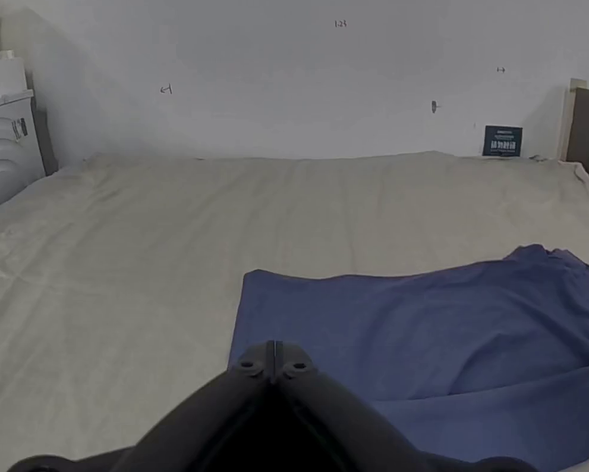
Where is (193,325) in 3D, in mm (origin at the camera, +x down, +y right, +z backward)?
(124, -135, -437)

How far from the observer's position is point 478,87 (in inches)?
40.44

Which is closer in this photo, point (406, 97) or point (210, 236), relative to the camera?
point (210, 236)

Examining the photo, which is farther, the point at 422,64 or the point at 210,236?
the point at 422,64

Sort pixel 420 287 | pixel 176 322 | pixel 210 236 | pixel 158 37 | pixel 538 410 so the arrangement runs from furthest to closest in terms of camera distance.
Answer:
pixel 158 37
pixel 210 236
pixel 420 287
pixel 176 322
pixel 538 410

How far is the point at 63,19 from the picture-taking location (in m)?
0.941

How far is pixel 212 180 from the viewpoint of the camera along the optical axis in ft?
3.037

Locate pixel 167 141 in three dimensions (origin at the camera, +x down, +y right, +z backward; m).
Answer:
(-0.355, -0.485, -1.185)

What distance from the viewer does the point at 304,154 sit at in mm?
1186

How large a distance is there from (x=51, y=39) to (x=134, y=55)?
43.7 cm

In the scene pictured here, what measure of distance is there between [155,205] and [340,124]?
27.29 inches

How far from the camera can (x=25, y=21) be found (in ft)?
3.049

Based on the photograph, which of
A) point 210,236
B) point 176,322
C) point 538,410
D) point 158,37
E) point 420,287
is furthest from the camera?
point 158,37

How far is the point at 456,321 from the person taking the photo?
0.428m

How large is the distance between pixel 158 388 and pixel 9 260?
1.609 feet

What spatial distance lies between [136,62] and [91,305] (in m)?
0.988

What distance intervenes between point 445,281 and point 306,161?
0.687 metres

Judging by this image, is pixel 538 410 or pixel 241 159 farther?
pixel 241 159

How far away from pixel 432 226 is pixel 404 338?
0.323 metres

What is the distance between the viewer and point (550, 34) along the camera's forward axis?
0.888 m

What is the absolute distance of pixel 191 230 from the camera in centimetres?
66.6

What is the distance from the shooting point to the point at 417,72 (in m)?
1.023

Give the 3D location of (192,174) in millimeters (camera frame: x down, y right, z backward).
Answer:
(-182, -308, -972)
